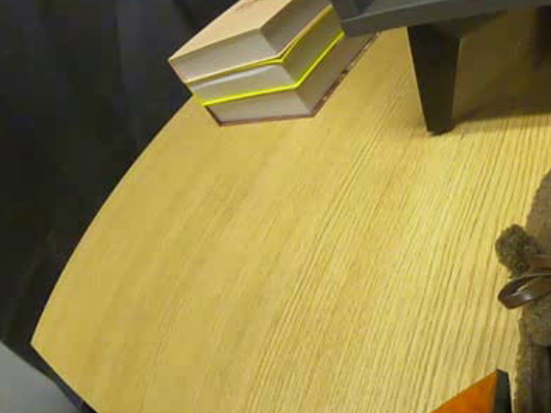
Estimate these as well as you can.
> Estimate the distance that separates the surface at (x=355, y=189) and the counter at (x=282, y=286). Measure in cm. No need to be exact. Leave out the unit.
10
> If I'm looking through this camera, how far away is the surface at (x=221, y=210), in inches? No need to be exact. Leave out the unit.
17
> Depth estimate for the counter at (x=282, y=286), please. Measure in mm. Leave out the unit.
308
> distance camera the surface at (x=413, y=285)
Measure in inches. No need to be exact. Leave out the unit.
10
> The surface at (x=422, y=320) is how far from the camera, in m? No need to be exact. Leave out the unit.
0.23
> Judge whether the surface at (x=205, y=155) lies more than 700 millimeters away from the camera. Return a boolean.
false
